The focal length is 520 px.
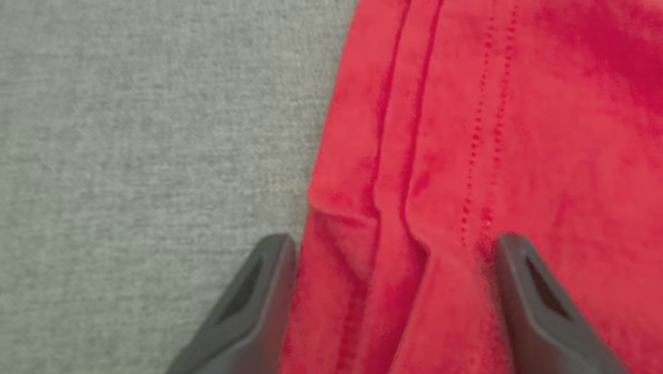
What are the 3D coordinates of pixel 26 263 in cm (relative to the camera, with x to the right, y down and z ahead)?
(-5.7, 1.5, 10.8)

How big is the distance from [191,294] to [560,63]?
0.10 m

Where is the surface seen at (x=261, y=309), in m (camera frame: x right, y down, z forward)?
(-0.010, 0.018, 0.081)

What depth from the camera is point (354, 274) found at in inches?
4.04

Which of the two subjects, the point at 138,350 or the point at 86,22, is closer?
the point at 138,350

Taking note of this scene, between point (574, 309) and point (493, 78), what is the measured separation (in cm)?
6.5

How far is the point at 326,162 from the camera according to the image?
11.5 centimetres

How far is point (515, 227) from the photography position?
0.10 meters

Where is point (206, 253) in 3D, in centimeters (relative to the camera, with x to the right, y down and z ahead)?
(-2.4, 1.3, 10.8)

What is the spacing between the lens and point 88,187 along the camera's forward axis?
0.12 metres

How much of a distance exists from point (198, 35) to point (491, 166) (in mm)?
80

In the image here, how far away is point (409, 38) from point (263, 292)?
0.08 m

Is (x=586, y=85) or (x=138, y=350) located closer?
(x=138, y=350)

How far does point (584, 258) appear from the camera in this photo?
98 mm

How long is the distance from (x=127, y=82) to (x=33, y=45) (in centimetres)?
2.8

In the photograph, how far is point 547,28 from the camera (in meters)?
0.13

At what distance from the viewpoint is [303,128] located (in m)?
0.12

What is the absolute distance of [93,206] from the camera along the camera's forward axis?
114 mm

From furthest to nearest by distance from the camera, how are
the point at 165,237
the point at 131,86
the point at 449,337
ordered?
the point at 131,86 > the point at 165,237 > the point at 449,337

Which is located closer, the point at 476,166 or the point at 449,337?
the point at 449,337

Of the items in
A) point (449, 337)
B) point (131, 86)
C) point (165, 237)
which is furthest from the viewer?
point (131, 86)

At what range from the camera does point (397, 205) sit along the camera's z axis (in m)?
0.11

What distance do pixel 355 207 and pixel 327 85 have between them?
0.113 feet
